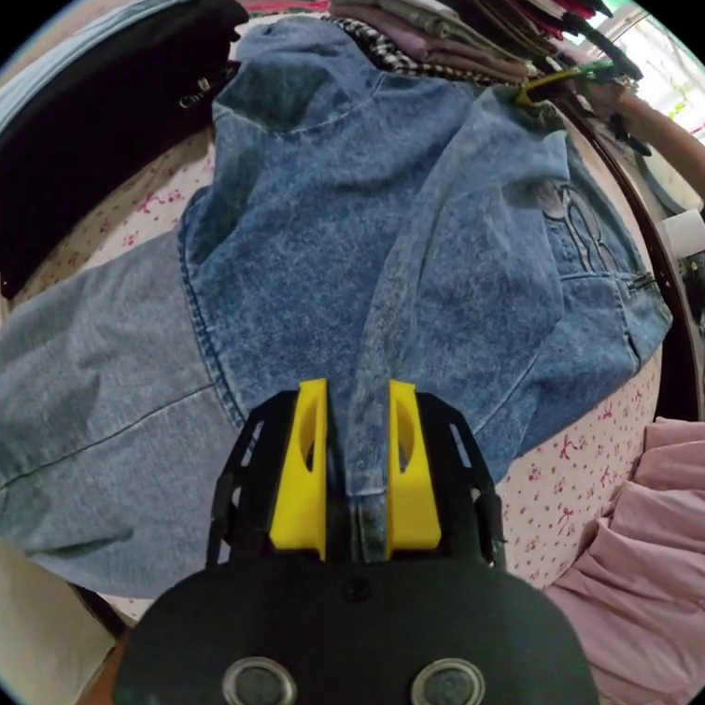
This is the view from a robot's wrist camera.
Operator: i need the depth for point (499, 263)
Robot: 203 millimetres
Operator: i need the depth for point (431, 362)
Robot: 188 millimetres
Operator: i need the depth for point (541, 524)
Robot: 195 millimetres
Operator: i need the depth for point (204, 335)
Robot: 173 millimetres
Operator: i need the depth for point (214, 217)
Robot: 175 millimetres
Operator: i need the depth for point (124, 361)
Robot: 159 millimetres
